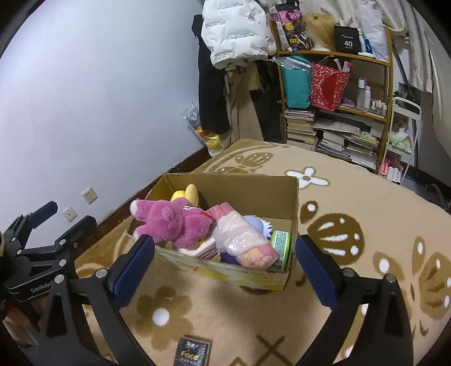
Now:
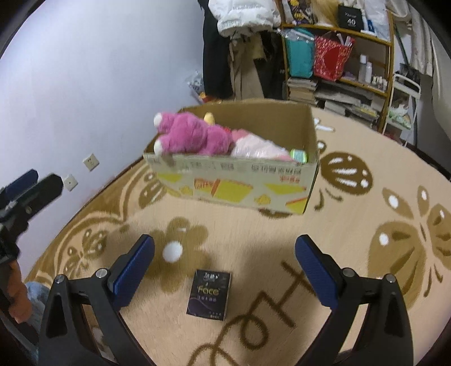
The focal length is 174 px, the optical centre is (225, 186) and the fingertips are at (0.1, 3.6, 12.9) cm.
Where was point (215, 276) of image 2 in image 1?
[196, 345]
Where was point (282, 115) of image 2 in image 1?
[267, 187]
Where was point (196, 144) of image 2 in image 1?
[172, 235]
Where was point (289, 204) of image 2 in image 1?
[267, 286]
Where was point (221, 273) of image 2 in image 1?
[200, 343]
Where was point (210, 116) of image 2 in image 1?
[192, 188]
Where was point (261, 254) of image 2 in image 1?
[238, 328]
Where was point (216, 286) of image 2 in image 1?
[196, 353]
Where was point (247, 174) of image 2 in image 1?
[222, 270]
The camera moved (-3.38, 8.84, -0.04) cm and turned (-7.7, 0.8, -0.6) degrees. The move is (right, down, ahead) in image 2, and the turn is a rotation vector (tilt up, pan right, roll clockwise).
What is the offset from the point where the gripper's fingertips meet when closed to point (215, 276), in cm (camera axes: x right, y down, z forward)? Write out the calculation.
Same point in image 1: (196, 345)
Lens distortion: too large to triangulate
Depth ≈ 19.4 cm
Right of the camera ≈ -1.2 cm
Down from the camera ≈ 11.1 cm
Offset = (right, down, depth) - fingertips = (-1.2, 11.1, 19.4) - (0.1, 3.6, 12.9) = (-1.3, 7.5, 6.5) cm
Between the fingers? no
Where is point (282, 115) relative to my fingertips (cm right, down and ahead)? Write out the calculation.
Same point in image 1: (267, 187)
Lens distortion: too large to triangulate
Depth ≈ 26.7 cm
Right of the camera ≈ 9.7 cm
Down from the camera ≈ -12.2 cm
Offset = (right, down, depth) - fingertips = (9.7, -12.2, 26.7) - (0.1, 3.6, 12.9) = (9.6, -15.8, 13.8) cm
Between the fingers? no
